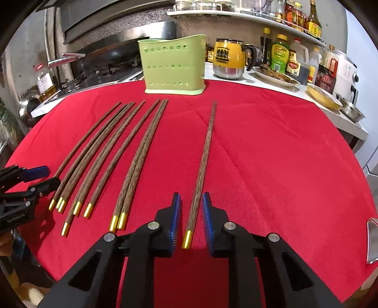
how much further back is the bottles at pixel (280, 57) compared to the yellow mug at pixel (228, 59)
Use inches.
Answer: 6.0
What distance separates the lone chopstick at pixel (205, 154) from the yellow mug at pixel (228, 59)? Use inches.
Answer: 13.6
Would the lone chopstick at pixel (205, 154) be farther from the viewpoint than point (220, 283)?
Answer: Yes.
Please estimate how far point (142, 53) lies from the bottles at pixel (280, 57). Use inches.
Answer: 26.8
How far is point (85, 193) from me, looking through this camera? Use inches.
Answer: 5.2
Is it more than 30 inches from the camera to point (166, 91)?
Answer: No.
